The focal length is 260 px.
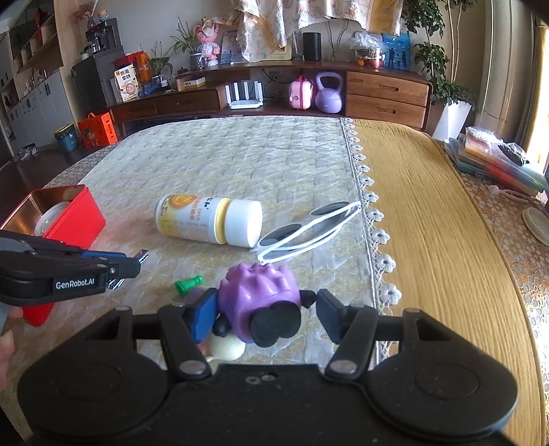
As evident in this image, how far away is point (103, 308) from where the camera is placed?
0.669 feet

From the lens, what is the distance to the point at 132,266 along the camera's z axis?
193mm

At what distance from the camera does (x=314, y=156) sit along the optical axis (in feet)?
1.229

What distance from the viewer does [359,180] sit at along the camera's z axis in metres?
0.319

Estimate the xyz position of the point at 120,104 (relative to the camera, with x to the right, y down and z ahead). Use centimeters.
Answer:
(-128.0, -112.0, 173.0)

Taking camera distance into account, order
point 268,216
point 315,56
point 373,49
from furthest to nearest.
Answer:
point 315,56 > point 373,49 > point 268,216

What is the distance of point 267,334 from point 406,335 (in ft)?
0.235

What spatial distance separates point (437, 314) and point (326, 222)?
14.1cm

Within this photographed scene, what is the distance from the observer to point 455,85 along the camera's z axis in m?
1.017

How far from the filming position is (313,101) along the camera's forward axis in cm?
146.0

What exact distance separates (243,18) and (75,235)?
169.2 cm

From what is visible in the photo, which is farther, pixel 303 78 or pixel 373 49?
pixel 303 78

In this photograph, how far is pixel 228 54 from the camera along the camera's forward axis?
153.9 cm

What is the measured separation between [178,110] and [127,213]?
170.3 cm

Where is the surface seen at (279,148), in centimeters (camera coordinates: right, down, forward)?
(1.7, -14.1, 40.3)

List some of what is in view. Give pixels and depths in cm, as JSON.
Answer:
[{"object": "purple spiky toy", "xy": [261, 294], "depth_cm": 12.6}, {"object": "yellow cloth", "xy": [429, 240], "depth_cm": 23.7}]

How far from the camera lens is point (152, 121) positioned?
6.705 feet

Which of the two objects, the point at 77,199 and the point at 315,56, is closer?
the point at 77,199
